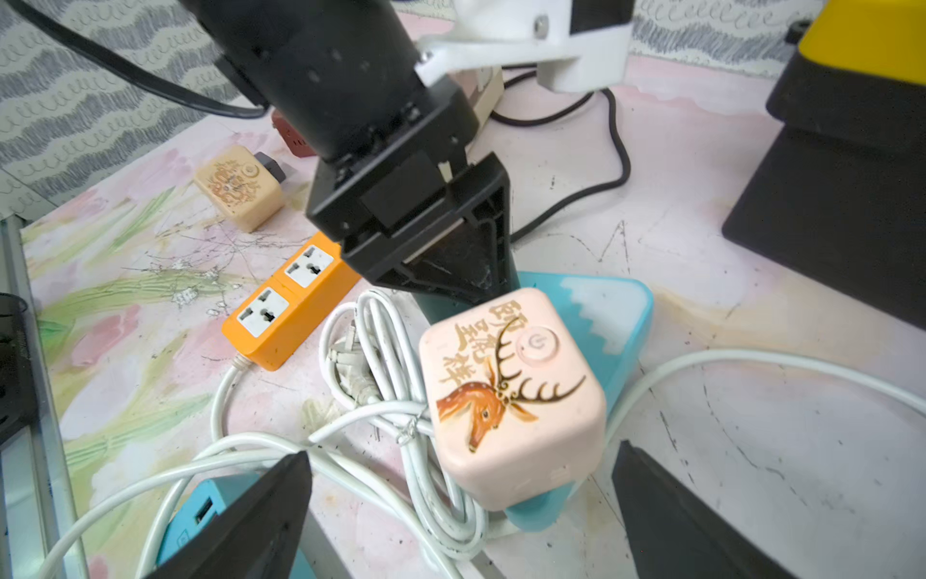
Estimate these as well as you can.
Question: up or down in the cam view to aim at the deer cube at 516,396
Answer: up

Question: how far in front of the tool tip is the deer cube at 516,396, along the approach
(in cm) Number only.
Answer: 1.4

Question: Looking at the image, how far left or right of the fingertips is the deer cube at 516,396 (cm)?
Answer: right: 1.8

